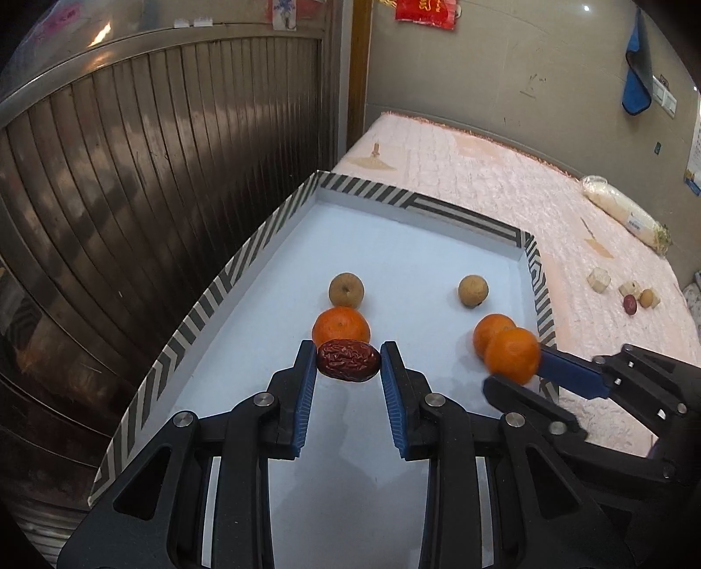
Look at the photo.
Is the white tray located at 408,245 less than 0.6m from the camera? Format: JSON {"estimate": true}
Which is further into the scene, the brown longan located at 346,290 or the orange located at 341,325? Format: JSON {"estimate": "brown longan"}
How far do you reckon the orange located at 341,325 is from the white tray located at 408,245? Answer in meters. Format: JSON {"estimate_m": 0.118}
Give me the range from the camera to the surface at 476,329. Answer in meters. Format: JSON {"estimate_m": 0.160}
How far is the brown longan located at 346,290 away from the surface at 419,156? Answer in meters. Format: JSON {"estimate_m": 0.312}
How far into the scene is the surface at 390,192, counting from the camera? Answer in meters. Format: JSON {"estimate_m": 0.236}
